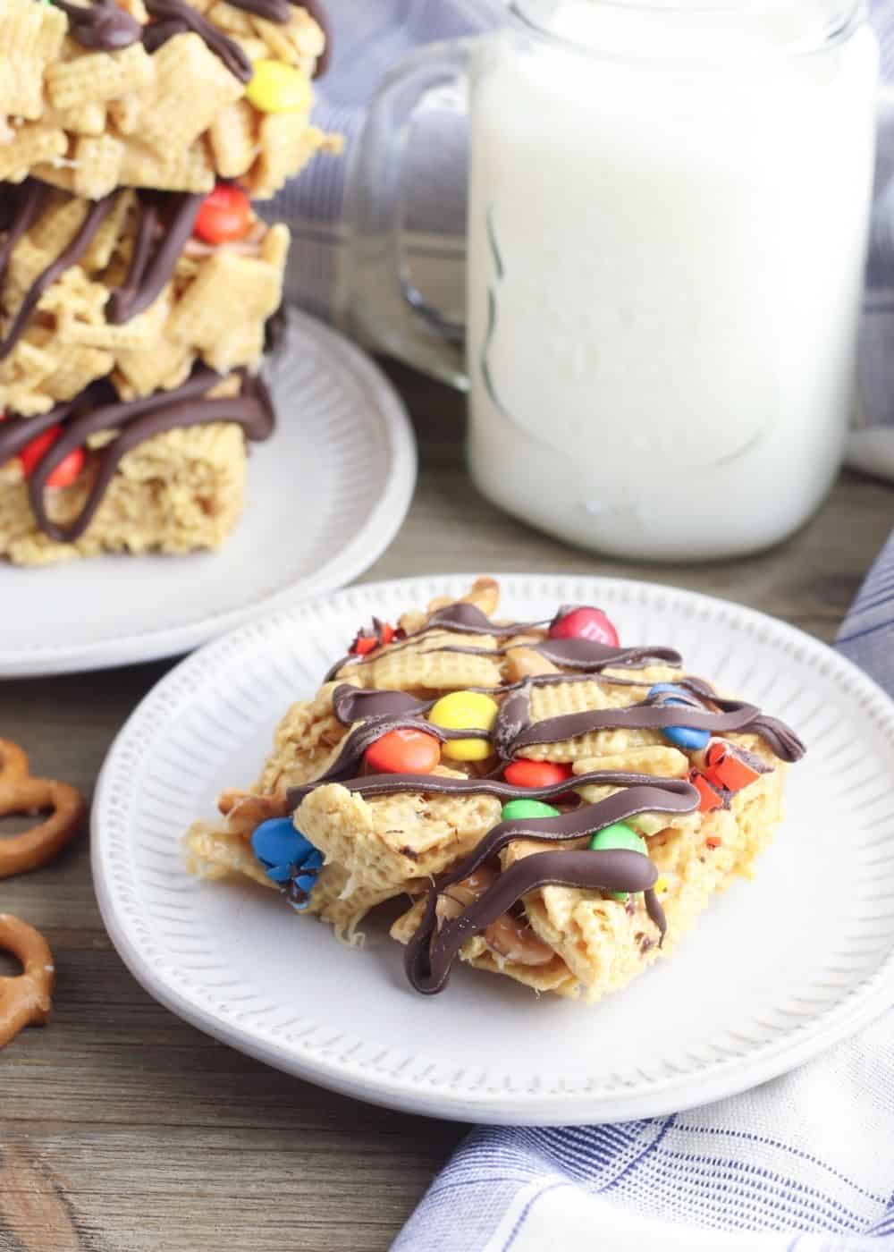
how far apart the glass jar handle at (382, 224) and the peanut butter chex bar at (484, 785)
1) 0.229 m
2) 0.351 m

1) 0.229 m

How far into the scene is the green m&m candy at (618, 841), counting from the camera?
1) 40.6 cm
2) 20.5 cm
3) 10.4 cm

1) 40.6 cm

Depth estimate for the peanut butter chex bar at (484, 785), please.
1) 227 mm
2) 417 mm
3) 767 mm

2) 417 mm

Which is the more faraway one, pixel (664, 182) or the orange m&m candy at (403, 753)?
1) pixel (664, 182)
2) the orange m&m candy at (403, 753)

1) pixel (664, 182)

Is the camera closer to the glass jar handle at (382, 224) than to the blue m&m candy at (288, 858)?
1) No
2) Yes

1) No

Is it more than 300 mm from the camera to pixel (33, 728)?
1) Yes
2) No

1) Yes

